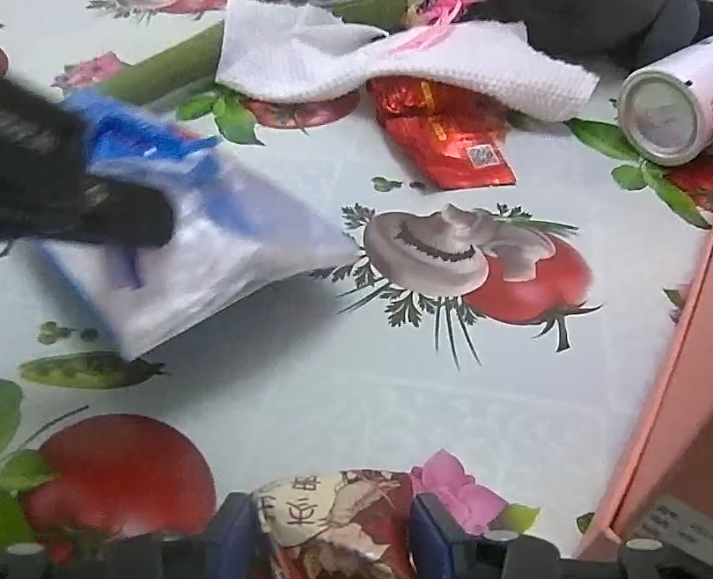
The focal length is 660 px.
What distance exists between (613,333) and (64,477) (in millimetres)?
224

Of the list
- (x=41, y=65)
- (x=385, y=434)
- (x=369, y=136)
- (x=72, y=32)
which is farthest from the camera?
(x=72, y=32)

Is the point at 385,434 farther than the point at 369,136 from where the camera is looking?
No

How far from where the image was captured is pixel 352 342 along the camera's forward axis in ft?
0.840

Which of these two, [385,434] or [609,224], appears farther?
[609,224]

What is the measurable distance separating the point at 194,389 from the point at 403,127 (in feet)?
0.628

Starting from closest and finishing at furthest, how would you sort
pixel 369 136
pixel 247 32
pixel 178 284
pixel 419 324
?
pixel 178 284 < pixel 419 324 < pixel 369 136 < pixel 247 32

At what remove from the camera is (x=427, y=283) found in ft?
0.918

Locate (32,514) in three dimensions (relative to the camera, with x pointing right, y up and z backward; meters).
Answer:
(-0.111, -0.075, -0.194)

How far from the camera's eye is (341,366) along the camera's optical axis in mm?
247

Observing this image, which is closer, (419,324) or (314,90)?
(419,324)

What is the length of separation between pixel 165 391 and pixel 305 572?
116mm

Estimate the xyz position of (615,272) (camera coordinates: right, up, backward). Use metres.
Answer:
(0.122, 0.010, -0.291)

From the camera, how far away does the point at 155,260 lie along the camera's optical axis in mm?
201

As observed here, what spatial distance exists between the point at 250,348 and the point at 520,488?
11.5cm

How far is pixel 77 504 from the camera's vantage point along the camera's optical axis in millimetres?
199

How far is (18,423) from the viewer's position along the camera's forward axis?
219 millimetres

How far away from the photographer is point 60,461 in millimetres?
209

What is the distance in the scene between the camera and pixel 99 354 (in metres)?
0.244

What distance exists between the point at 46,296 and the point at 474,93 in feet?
0.833

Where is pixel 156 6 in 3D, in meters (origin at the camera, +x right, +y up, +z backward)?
(-0.159, 0.235, -0.482)

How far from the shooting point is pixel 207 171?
21.2 cm

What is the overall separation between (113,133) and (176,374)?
93 mm
